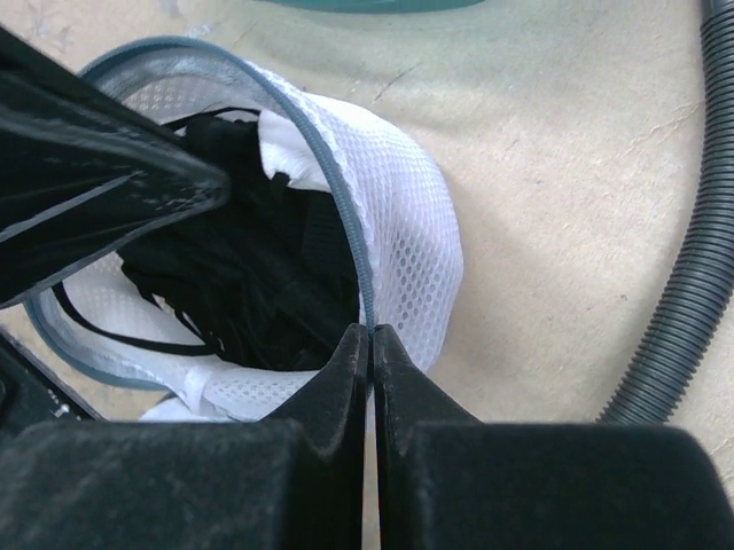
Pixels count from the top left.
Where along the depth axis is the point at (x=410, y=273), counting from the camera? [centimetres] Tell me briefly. Somewhere near 16.3 cm.
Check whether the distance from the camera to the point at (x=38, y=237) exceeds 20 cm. Nope
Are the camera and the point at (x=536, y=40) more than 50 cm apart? Nope
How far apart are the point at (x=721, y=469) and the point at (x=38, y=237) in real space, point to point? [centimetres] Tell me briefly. Estimated: 28.1 cm.
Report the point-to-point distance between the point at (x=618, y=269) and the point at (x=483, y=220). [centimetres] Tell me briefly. About 7.1 cm apart.
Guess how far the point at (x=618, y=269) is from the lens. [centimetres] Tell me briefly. Estimated at 24.1 cm.
